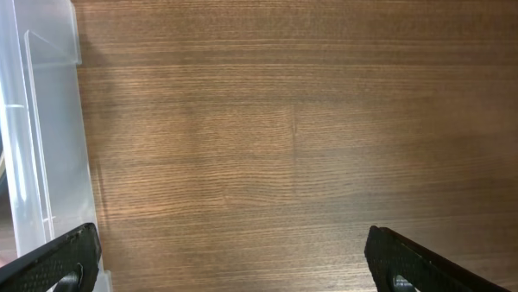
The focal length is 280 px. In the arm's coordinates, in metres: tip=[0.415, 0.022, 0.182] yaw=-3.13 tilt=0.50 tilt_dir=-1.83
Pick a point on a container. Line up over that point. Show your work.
Container: pixel (30, 12)
Spot straight below the gripper: (213, 178)
Offset right in the picture ≈ -0.116 m
Offset up in the picture ≈ 0.110 m
Picture right, in the arm's axes = (cos(yaw), sin(yaw)) = (cos(-3.13), sin(-3.13)) = (-1.000, -0.012)
Picture up, in the arm's axes = (-sin(yaw), cos(yaw)) = (0.012, -1.000)
Move = offset right × picture right + offset up × picture up = -0.116 × (-1.000, -0.012) + 0.110 × (0.012, -1.000) = (0.117, -0.109) m
Target = tip + move = (0.415, 0.022) + (0.117, -0.109) = (0.532, -0.087) m
Distance to move = √(0.117² + (-0.109)²) = 0.160 m
Lined up before the move (within 0.02 m)? 0.160 ≥ 0.02, so no
